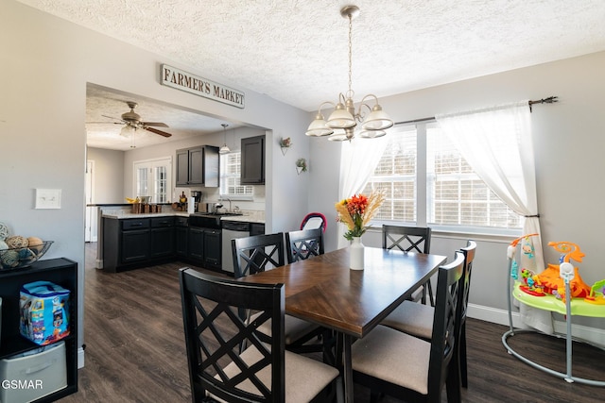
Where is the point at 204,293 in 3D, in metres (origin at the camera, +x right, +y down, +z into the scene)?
(-0.34, 0.33, 0.98)

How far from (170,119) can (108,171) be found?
4486mm

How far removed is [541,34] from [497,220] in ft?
5.62

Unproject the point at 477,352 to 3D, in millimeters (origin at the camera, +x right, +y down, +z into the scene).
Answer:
(1476, 1273, 2344)

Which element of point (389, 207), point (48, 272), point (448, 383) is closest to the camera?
point (448, 383)

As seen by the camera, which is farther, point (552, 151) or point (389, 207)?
point (389, 207)

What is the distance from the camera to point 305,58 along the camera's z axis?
265 cm

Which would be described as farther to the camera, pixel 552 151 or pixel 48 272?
pixel 552 151

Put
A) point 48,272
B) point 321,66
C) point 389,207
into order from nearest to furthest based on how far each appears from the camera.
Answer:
1. point 48,272
2. point 321,66
3. point 389,207

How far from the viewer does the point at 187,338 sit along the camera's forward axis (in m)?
1.08

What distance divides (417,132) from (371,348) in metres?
2.75

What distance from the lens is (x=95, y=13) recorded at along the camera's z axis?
1.99 metres

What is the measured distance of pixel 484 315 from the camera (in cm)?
296

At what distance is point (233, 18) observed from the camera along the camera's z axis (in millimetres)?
2049

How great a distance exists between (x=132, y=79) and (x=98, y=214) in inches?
138

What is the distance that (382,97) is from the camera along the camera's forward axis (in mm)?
3660

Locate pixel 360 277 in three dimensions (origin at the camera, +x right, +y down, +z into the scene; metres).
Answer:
(0.36, 0.48, 1.74)

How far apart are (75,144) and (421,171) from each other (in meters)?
3.39

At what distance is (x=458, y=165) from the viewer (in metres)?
3.17

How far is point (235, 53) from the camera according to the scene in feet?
8.35

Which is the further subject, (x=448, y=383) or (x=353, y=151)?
(x=353, y=151)

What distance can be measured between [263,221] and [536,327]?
3317 millimetres

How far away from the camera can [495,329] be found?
2760 mm
